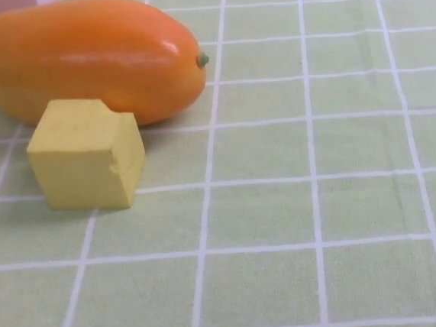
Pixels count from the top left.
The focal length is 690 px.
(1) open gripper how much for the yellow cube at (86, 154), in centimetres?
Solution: Maybe 5.3 centimetres.
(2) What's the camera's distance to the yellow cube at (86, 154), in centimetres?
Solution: It's roughly 29.4 centimetres from the lens.
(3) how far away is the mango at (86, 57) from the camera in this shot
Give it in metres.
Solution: Roughly 0.317 metres.
